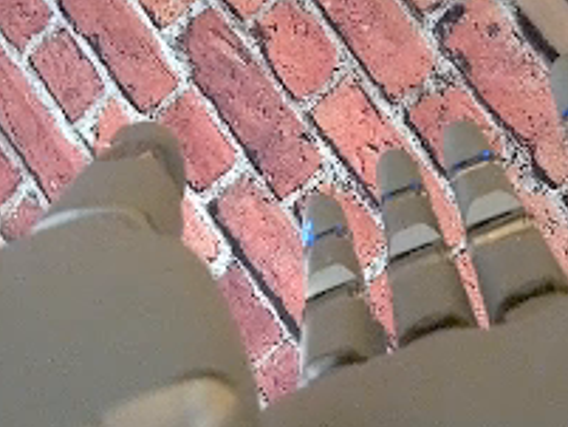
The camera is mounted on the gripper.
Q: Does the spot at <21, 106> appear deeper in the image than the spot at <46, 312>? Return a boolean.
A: True
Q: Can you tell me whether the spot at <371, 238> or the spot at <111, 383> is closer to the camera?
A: The spot at <111, 383>.
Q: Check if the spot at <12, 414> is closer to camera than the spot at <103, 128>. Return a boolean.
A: True
